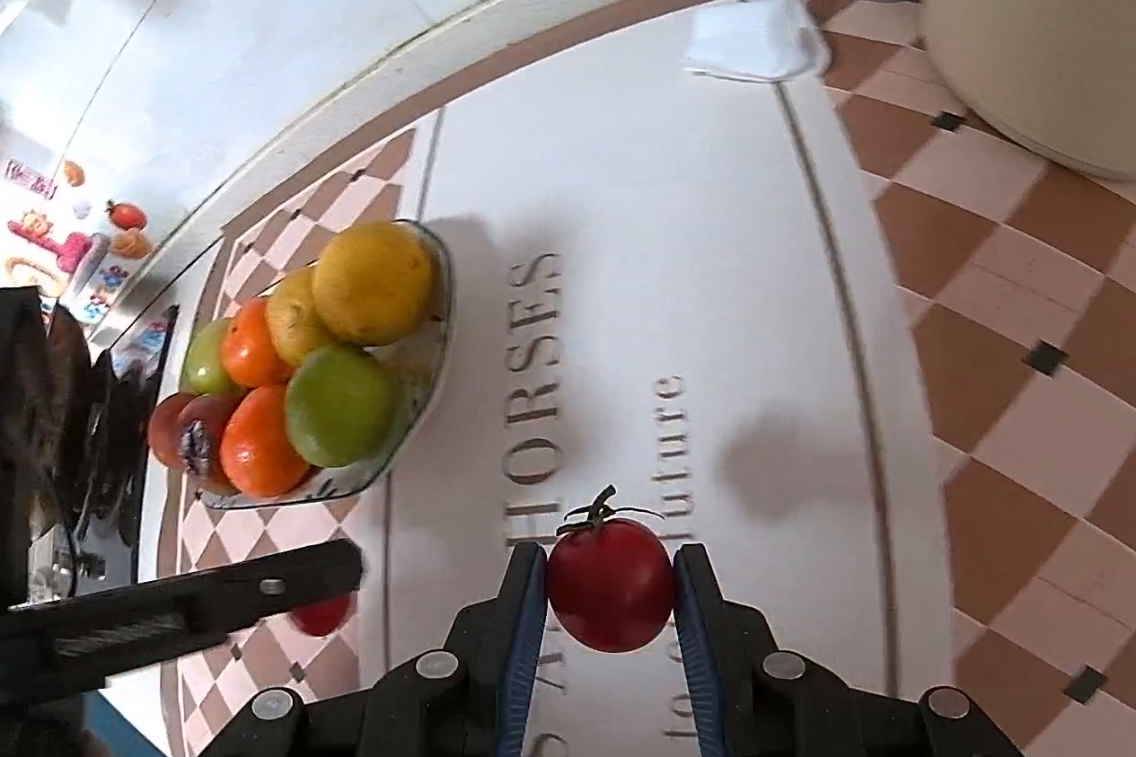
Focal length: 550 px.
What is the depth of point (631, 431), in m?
0.218
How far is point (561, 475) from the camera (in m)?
0.226
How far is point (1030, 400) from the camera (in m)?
0.155
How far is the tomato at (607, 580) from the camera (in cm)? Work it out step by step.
Physical size ≈ 2.7 cm
Opposite edges: (561, 622), (656, 536)
Size in pixels = √((656 - 561)² + (622 - 536)²) = 128 px
Depth = focal length × physical size / size in pixels = 550 × 2.7 / 128 = 11.6 cm
